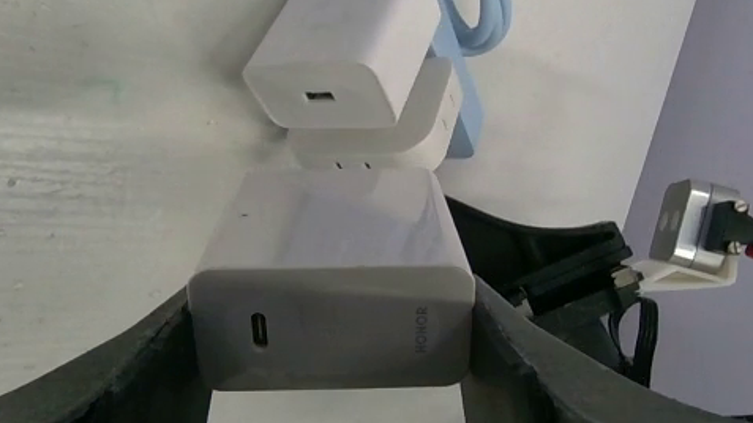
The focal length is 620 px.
Compute the norm of the vector from the white plastic adapter near (404, 122) to the white rectangular charger block near (335, 256). [mm] Tell me briefly.
Straight line: 119 mm.
Let's figure out how wide the white rectangular charger block is. [mm] Answer in a sentence.
I'd estimate 53 mm.
Which of the white rectangular charger block and the white cube charger is at the front, depth-wise? Answer in a sentence.
The white rectangular charger block is in front.
